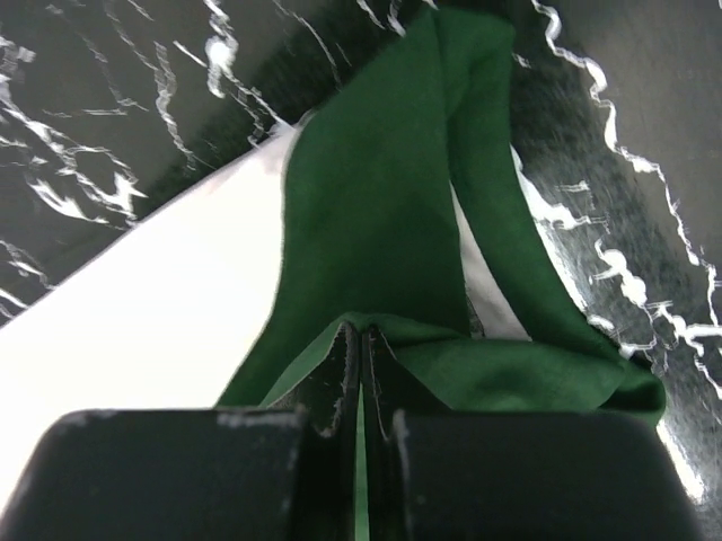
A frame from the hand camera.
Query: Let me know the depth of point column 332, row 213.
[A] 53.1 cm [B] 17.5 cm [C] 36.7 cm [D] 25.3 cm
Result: B
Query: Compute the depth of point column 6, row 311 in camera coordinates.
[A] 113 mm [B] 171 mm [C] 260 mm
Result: C
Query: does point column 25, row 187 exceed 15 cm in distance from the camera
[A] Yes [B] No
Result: A
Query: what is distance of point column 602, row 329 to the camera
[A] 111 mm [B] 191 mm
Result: B
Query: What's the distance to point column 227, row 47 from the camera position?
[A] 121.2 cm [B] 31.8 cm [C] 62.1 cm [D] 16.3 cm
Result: D
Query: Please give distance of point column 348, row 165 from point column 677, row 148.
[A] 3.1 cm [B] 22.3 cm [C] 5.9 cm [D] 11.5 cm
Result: D
